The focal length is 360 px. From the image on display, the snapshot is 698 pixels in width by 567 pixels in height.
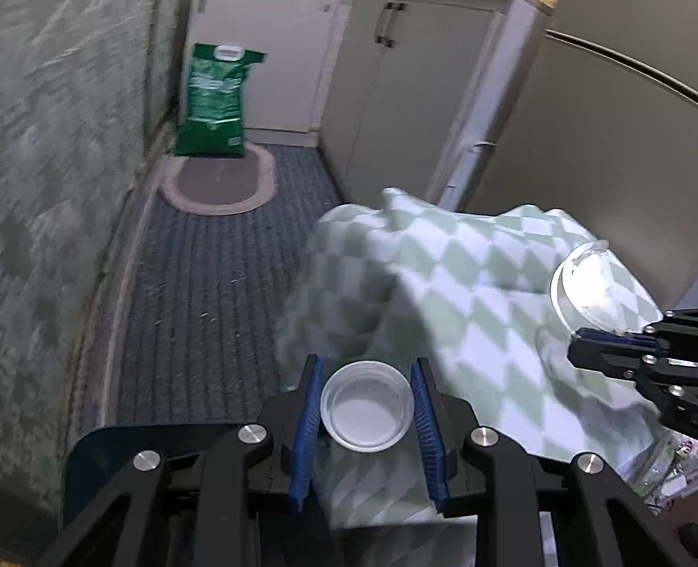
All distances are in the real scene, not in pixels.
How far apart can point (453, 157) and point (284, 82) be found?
3.032 feet

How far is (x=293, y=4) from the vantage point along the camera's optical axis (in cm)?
99.5

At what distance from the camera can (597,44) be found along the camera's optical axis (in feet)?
1.08

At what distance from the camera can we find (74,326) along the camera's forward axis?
41.4 centimetres

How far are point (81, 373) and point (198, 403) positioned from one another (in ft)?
0.71

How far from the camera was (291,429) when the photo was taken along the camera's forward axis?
0.282 feet

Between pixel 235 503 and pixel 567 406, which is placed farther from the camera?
pixel 567 406

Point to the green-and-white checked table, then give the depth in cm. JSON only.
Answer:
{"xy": [482, 309], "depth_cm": 20.9}

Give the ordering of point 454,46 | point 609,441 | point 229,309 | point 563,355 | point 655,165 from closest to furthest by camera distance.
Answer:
point 609,441, point 563,355, point 655,165, point 454,46, point 229,309

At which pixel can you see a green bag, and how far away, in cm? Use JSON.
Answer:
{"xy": [214, 100], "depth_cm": 109.3}

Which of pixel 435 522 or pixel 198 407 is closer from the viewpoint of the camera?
pixel 435 522

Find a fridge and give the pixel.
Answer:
[652,80]

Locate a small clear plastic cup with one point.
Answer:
(367,405)

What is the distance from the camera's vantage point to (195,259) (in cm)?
81.1

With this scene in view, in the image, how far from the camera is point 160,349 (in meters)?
0.61

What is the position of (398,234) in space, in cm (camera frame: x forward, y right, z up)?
(23.9, 3.3, 3.3)

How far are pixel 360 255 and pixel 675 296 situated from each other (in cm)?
37.5

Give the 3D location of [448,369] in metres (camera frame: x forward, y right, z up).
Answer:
(0.169, 0.048, -0.042)

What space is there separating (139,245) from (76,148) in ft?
1.36

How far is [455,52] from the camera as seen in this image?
55.5cm

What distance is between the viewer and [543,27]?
428mm

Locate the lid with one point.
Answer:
(587, 285)
